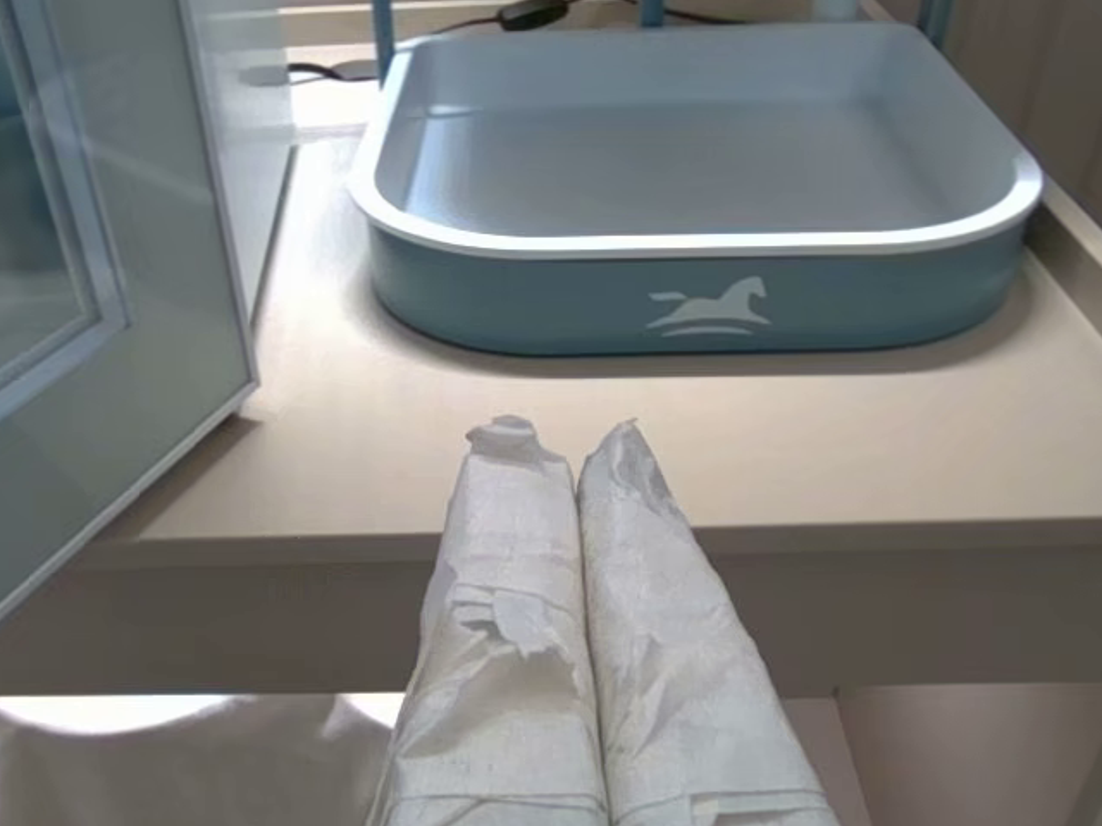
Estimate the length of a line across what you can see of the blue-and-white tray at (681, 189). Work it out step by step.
True size ≈ 33.6 cm
Opposite edges: (367, 220), (1030, 156)
Apparent size = √((1030 − 367)² + (220 − 156)²) = 666 px
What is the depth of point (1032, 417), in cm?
48.9
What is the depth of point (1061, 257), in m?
0.565
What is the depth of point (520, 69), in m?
0.776
